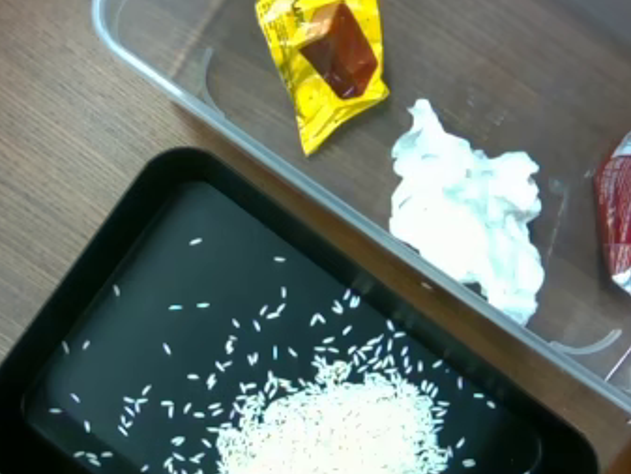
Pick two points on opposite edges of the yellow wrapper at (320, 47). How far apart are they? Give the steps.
Actual size ≈ 5.2 cm
Opposite edges: (274, 58), (380, 33)
Apparent size = √((380 − 274)² + (58 − 33)²) = 109 px
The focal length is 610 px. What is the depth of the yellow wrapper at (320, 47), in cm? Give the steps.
Depth = focal length × actual size ÷ apparent size = 610 × 5.2 ÷ 109 = 29.1 cm
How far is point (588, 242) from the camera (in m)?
0.329
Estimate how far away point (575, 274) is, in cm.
32.9
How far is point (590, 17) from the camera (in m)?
0.324
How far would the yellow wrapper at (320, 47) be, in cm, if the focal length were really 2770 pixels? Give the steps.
Depth = focal length × actual size ÷ apparent size = 2770 × 5.2 ÷ 109 = 132.1 cm
